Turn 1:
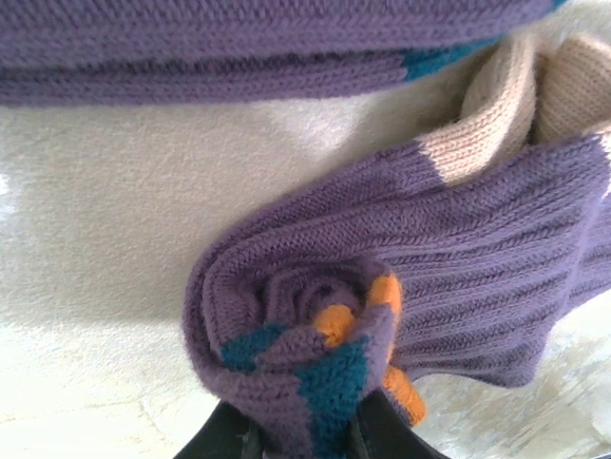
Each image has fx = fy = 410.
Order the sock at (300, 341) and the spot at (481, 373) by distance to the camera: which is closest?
The sock at (300, 341).
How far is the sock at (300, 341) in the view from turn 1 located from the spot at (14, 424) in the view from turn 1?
Roughly 78 millimetres.
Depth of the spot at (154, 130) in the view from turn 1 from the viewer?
Roughly 72 millimetres.
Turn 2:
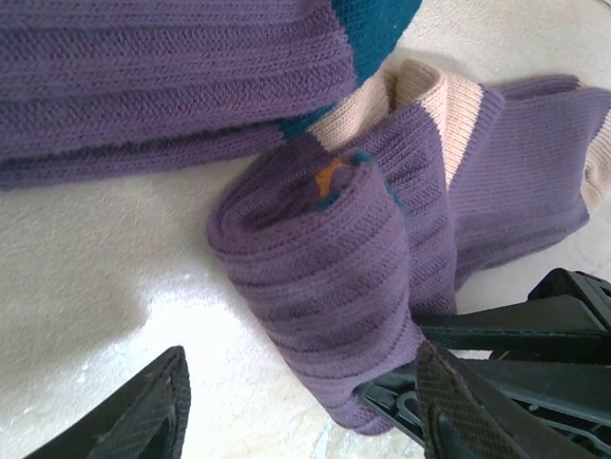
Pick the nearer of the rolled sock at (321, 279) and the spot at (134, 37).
The spot at (134, 37).
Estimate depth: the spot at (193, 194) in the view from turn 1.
Roughly 81 millimetres.
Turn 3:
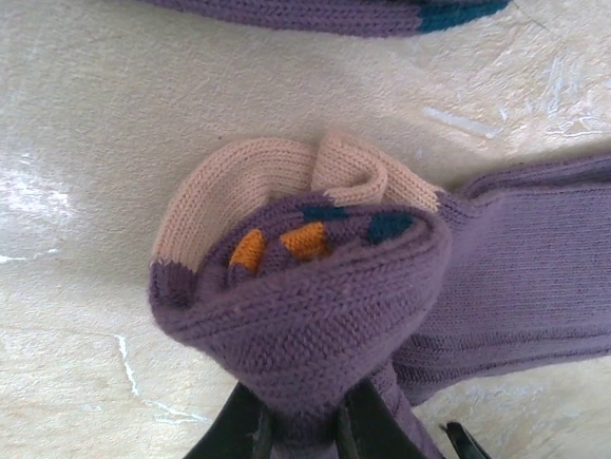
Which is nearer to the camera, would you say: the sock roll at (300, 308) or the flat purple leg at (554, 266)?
The sock roll.
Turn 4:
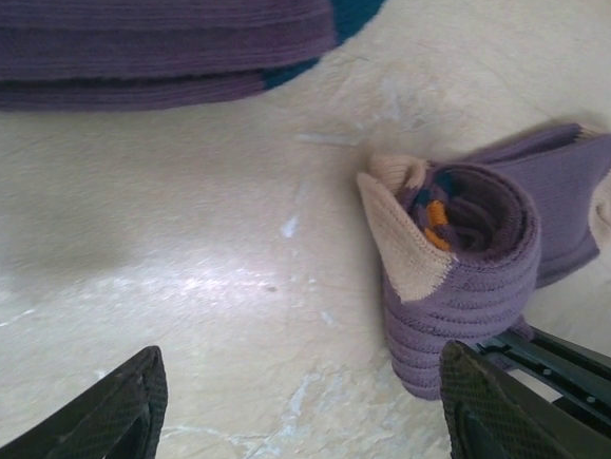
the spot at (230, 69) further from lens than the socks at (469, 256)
No.
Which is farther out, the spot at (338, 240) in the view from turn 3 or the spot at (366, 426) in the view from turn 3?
The spot at (338, 240) in the view from turn 3.
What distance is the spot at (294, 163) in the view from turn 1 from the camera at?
Roughly 85 millimetres.
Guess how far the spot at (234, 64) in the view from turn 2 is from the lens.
Roughly 88 millimetres.
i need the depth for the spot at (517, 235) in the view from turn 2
Roughly 193 millimetres.
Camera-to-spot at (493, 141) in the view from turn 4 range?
Roughly 178 millimetres.
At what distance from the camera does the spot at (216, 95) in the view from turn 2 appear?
Roughly 88 millimetres.
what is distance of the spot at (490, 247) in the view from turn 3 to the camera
Roughly 120 millimetres.
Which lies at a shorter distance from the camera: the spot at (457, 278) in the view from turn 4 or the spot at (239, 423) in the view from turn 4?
The spot at (457, 278) in the view from turn 4.
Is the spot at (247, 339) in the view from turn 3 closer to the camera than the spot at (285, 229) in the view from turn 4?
Yes.
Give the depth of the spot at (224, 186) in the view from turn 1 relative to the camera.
Roughly 82 millimetres.
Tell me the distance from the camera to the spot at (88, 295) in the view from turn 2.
Roughly 99 millimetres.
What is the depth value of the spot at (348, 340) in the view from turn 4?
Roughly 175 millimetres.
